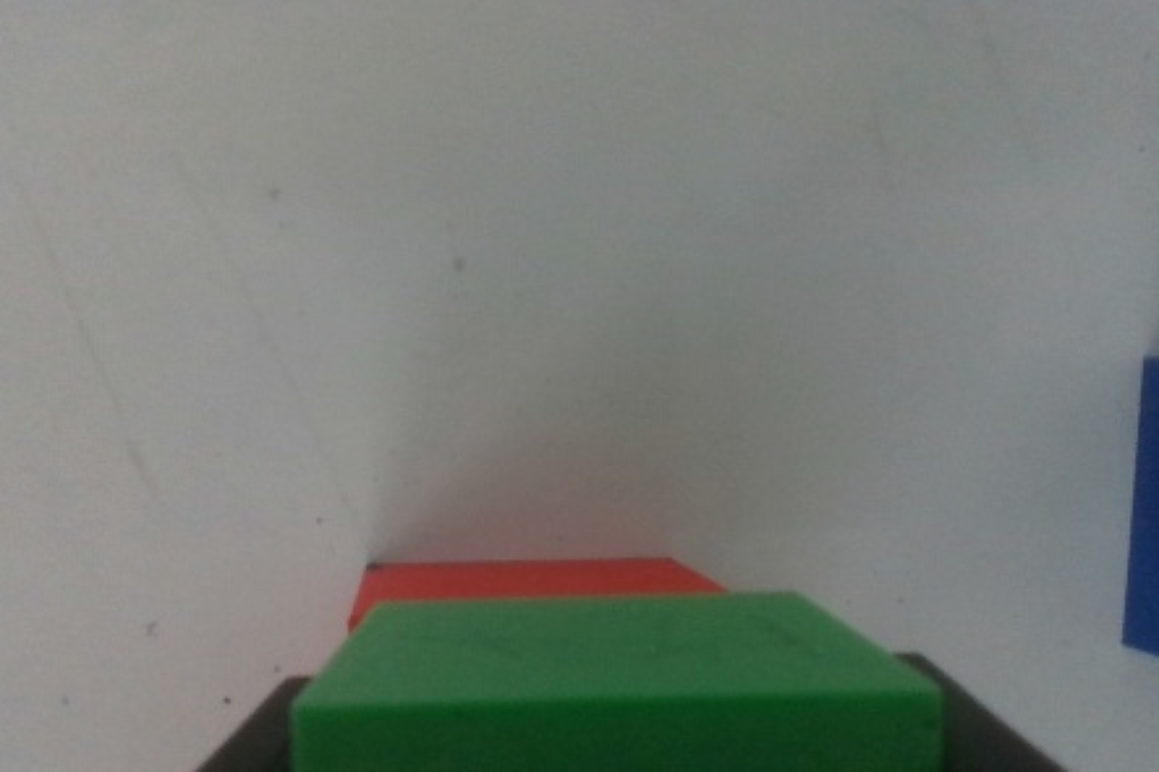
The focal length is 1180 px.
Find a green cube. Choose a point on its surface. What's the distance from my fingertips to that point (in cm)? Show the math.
Where the fingertips would meet: pixel (617, 746), depth ≈ 11.9 cm
Green cube: pixel (616, 754), depth ≈ 9.0 cm
Ahead = object depth - fingertip depth = 9.0 - 11.9 = -2.9 cm
Right of the fingertips ≈ -0.1 cm
Down from the fingertips ≈ -0.6 cm
Total distance = √(ahead² + right² + down²) = √((-2.9)² + (-0.1)² + (-0.6)²) = 3.0 cm
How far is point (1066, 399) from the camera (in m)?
0.197
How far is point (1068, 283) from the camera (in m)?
0.196
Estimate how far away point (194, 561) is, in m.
0.181
